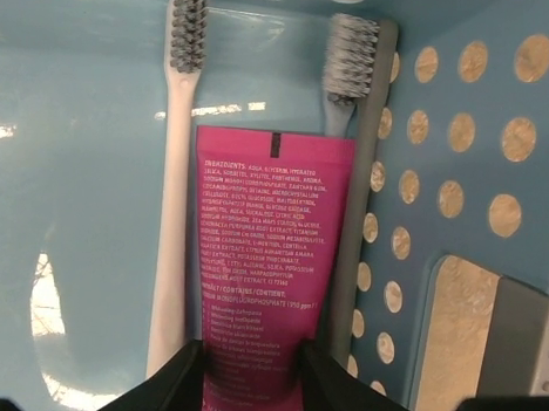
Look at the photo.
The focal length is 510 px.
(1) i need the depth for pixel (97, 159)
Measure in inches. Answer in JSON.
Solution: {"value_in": 5.5}
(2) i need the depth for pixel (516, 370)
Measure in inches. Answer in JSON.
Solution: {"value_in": 3.7}
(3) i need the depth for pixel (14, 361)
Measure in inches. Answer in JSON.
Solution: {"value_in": 5.7}
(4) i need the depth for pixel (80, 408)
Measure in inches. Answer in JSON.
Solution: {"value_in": 6.0}
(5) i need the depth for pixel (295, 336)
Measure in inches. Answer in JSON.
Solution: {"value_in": 5.5}
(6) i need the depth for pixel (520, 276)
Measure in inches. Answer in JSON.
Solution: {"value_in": 3.7}
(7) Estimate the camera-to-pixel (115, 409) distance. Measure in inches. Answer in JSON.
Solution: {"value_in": 3.4}
